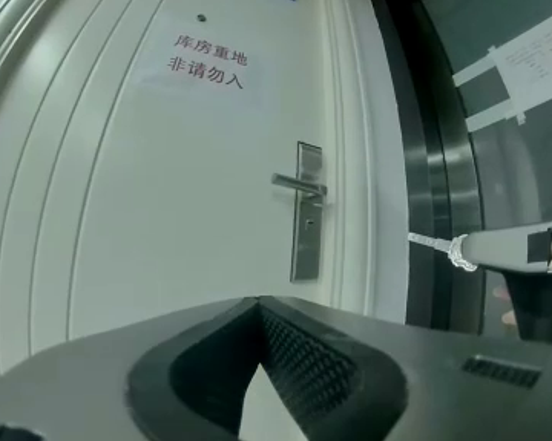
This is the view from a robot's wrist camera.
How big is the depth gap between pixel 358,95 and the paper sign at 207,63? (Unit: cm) 12.6 centimeters
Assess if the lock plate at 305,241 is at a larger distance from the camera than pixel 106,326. Yes
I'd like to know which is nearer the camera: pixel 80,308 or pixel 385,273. Pixel 80,308
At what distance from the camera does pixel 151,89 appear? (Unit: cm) 40.5 centimeters
